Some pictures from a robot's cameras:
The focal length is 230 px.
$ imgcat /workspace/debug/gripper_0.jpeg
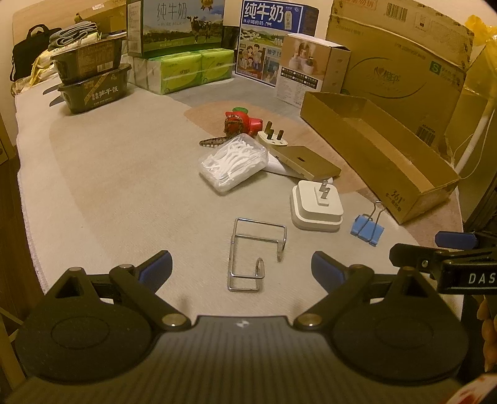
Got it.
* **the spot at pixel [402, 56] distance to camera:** 393 millimeters
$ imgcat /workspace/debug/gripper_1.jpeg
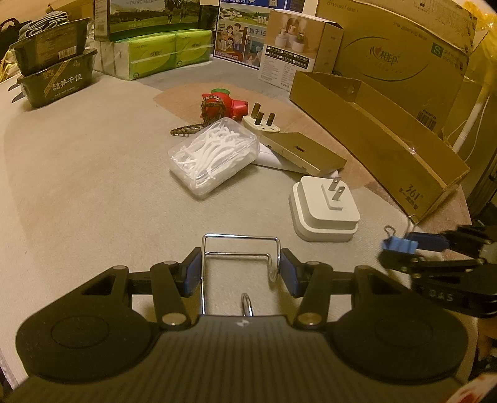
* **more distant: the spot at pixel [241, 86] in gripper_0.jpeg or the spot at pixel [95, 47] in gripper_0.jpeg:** The spot at pixel [241, 86] in gripper_0.jpeg
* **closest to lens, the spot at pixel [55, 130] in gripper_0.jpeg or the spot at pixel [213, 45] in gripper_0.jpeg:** The spot at pixel [55, 130] in gripper_0.jpeg
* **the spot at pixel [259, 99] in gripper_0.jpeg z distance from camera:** 558 millimeters
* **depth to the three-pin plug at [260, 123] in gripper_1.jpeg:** 303 millimeters
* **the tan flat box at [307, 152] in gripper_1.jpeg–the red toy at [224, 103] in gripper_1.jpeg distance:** 132 millimeters
